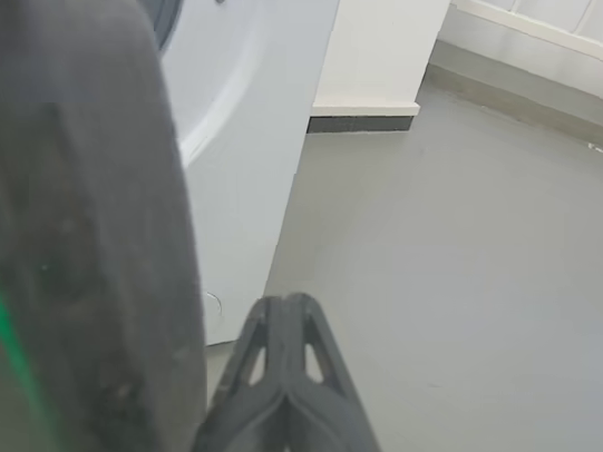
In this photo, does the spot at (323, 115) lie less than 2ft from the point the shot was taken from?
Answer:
no
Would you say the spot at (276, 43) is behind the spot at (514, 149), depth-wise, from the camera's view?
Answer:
no
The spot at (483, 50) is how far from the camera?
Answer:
6.3ft
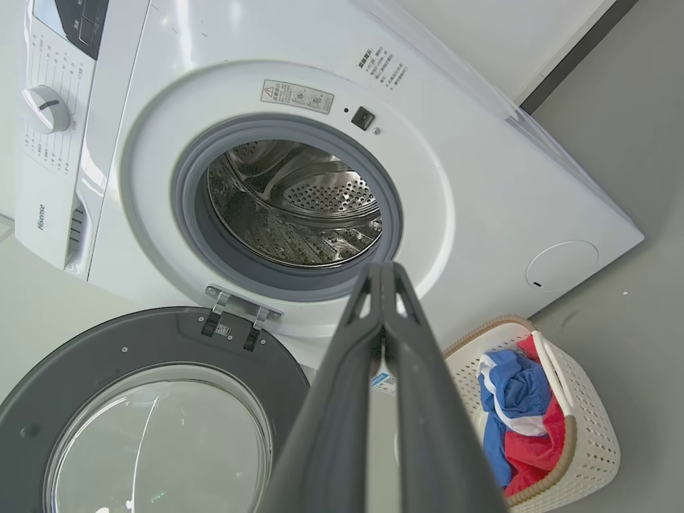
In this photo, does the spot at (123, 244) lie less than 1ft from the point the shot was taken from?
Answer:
no
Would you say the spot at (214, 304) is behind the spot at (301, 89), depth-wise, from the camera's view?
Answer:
yes
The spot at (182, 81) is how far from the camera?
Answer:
1.3ft
